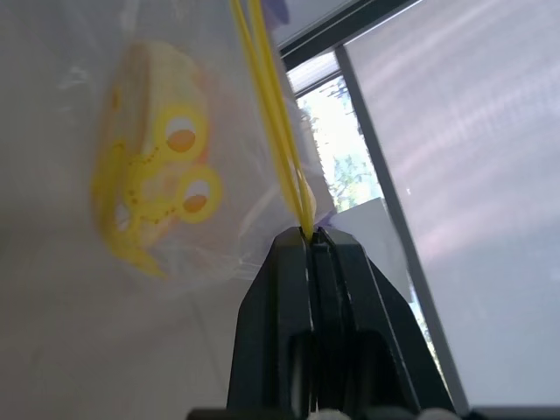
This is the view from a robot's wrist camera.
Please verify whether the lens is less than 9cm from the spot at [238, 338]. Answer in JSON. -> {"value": true}
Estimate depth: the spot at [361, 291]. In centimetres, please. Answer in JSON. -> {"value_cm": 6.5}
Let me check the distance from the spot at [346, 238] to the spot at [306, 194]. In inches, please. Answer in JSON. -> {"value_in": 0.7}
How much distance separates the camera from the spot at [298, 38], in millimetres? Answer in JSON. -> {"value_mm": 832}
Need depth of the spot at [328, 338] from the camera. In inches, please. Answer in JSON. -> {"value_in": 2.5}
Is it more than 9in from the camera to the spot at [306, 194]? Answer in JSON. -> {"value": false}
